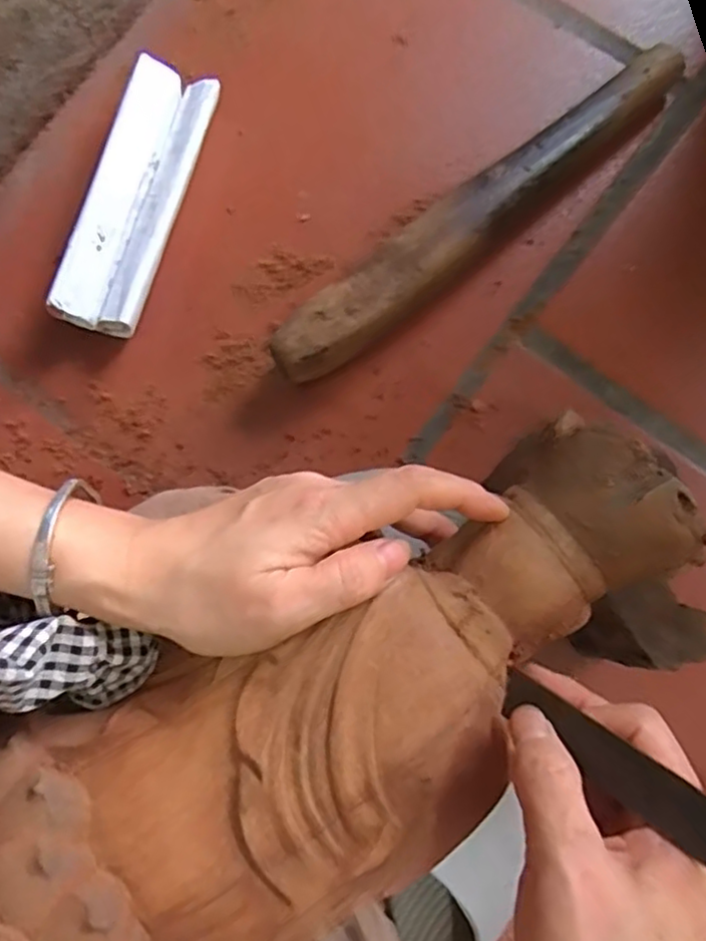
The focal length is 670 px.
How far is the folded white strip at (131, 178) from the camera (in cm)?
52.2
